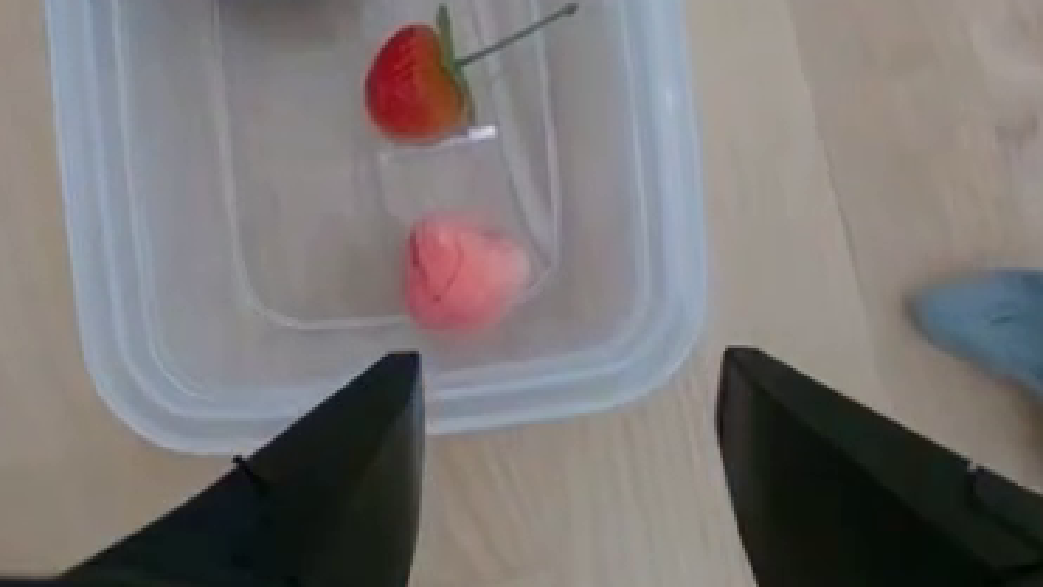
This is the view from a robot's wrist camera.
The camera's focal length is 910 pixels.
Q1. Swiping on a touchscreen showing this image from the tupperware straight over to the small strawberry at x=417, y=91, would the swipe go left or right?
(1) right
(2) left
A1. 1

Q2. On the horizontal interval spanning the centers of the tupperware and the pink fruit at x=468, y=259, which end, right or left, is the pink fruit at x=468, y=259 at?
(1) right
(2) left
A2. 1

